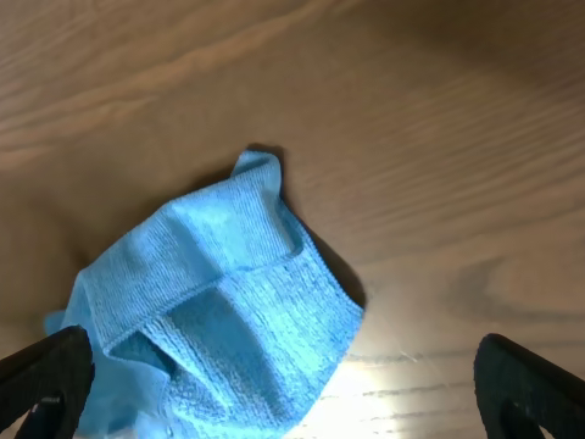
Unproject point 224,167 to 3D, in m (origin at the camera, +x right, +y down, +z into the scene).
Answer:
(-0.049, -0.037, 0.283)

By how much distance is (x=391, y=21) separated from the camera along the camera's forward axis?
24.6 cm

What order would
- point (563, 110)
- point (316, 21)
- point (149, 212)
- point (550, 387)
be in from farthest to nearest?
point (149, 212) → point (316, 21) → point (563, 110) → point (550, 387)

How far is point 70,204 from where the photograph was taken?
0.323 metres

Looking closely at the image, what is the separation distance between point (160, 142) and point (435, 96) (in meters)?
0.196

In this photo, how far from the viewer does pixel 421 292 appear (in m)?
0.254

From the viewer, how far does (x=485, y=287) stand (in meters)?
0.244

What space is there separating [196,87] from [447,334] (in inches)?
9.45

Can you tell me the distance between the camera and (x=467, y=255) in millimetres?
245

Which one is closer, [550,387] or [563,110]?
[550,387]

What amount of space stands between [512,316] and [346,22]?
0.209 metres

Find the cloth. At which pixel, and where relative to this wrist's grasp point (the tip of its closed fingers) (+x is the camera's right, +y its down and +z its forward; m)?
(224, 329), offset (-0.043, 0.041, 0.174)

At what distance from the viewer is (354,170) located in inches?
10.22

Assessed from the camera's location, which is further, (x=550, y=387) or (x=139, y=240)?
(x=139, y=240)

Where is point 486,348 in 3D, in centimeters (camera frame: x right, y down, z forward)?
(4.5, 3.0, 9.3)

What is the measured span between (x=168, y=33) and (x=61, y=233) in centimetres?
18.7

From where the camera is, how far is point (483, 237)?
242mm

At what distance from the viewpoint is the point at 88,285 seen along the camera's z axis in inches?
10.18
